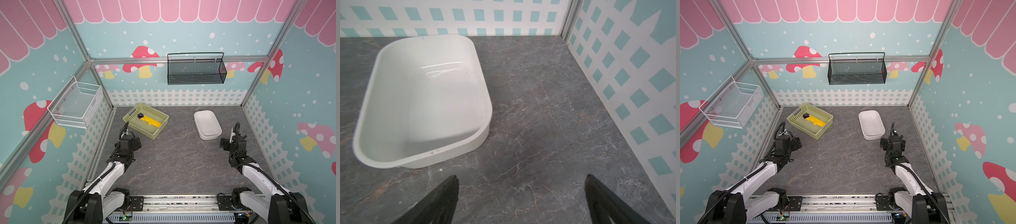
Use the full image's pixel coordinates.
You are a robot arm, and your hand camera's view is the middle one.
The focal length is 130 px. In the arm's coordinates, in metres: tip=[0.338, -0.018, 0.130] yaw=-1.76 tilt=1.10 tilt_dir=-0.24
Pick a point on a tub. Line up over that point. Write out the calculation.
Tub: at (419, 158)
Where the gripper would land: (512, 197)
Error right in the image ≈ -0.109 m
Error up in the image ≈ 0.031 m
Image right, in the arm's axes = (cos(yaw), sin(yaw)) = (cos(-1.76), sin(-1.76)) = (-0.188, -0.982)
Image up, in the arm's axes = (-sin(yaw), cos(yaw)) = (0.982, -0.188)
Move = error right × image right + error up × image up = -0.109 × (-0.188, -0.982) + 0.031 × (0.982, -0.188) = (0.051, 0.101) m
Target = tip + move = (0.338, -0.018) + (0.051, 0.101) = (0.389, 0.083) m
Distance to move = √(0.051² + 0.101²) = 0.113 m
Lined up before the move (within 0.02 m)? 0.113 ≥ 0.02, so no
